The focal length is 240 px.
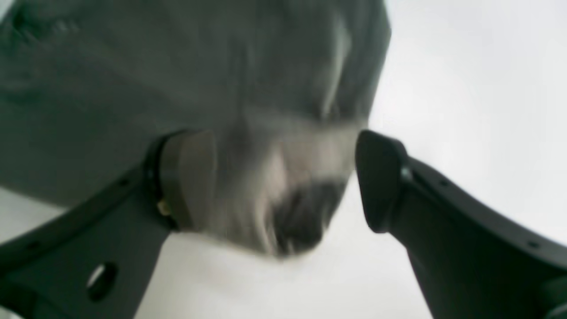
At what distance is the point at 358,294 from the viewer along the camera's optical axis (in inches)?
7.04

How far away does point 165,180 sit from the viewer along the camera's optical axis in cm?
7.3

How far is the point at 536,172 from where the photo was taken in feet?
0.603

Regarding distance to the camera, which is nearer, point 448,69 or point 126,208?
point 126,208

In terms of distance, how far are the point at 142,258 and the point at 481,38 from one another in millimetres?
290

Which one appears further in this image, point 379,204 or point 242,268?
point 242,268

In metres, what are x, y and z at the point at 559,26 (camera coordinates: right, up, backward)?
(0.240, 0.116, -0.205)

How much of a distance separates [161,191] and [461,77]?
24.5 centimetres

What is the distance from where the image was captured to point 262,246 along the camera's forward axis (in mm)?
196

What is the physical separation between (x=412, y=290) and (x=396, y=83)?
0.545ft

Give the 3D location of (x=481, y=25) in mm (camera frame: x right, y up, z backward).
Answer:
(176, 120, -214)

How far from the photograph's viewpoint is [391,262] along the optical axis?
180 mm

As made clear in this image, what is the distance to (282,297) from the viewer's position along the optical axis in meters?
0.185

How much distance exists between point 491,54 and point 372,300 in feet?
0.746

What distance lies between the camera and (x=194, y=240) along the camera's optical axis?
0.205 meters

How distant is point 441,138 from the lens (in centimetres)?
19.9

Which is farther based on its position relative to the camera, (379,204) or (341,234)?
(341,234)

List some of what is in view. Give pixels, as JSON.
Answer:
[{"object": "shirt", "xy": [177, 80]}]
